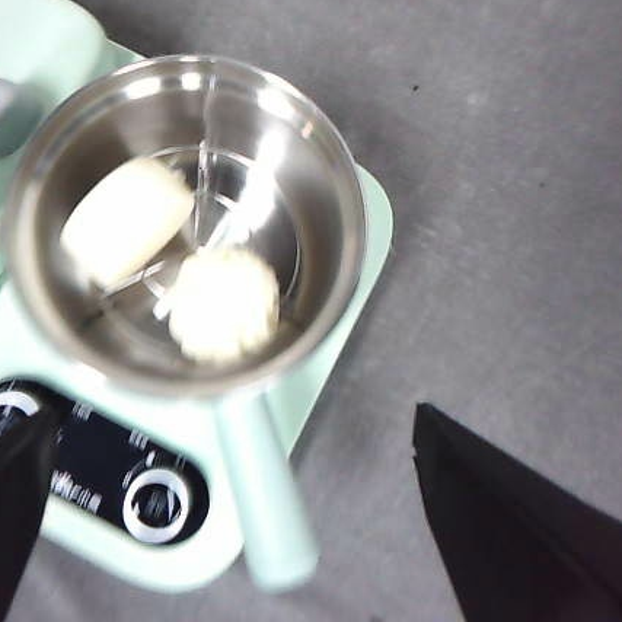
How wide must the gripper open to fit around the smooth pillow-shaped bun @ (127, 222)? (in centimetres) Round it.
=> about 4 cm
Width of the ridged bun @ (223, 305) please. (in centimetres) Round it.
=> about 5 cm
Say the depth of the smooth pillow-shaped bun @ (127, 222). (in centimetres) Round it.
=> about 29 cm
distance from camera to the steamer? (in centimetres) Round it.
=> about 31 cm
